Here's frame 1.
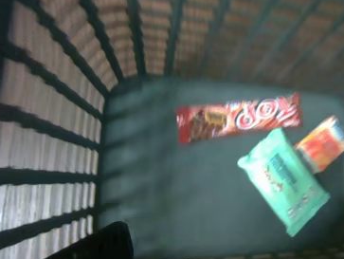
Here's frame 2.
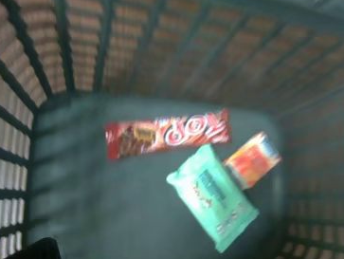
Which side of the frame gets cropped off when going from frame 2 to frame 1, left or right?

Right.

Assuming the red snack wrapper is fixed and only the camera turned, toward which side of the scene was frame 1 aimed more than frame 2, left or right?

Left.

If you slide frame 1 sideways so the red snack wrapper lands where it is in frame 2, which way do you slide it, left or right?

Left.

